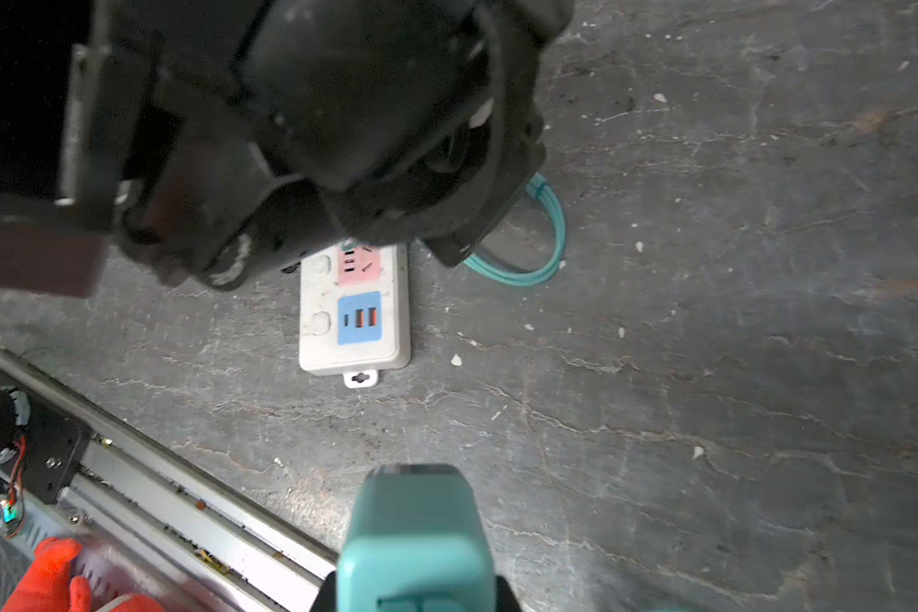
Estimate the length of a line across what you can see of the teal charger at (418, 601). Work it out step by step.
Actual size ~ 2.6 cm
Endpoints: (337, 601), (496, 601)
Apparent size = 496 - 337 = 159 px
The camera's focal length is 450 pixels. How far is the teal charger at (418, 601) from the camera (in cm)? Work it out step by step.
Distance = focal length * actual size / apparent size = 450 * 2.6 / 159 = 7.4 cm
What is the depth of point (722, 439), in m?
0.266
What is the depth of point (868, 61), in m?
0.284
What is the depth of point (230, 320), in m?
0.393
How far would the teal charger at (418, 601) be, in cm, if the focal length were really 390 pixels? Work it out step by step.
Distance = focal length * actual size / apparent size = 390 * 2.6 / 159 = 6.4 cm
